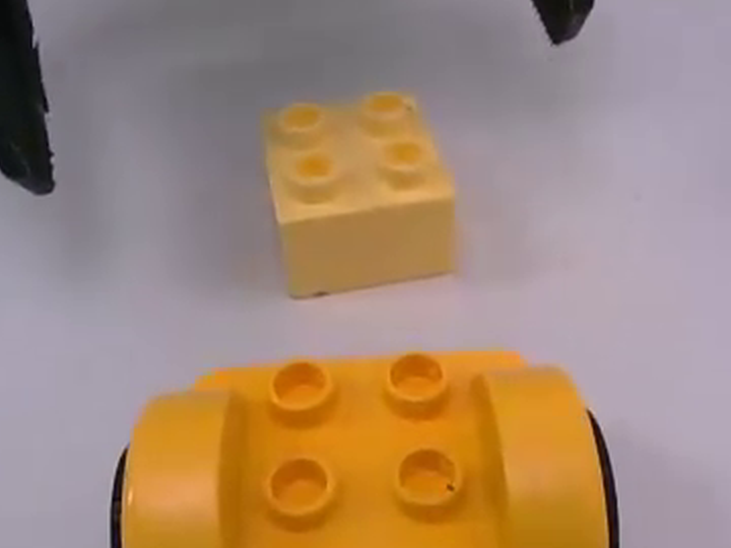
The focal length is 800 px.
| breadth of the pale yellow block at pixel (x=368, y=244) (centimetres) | 3 |
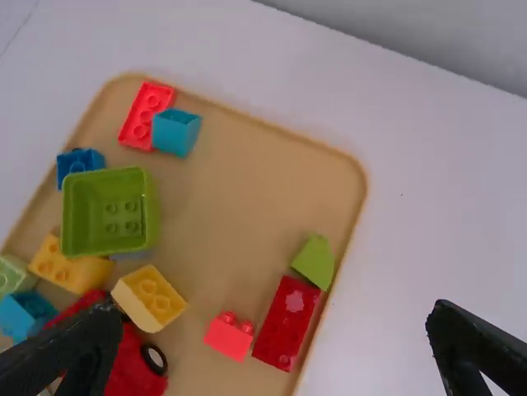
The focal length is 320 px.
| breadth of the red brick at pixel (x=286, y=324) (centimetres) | 3 |
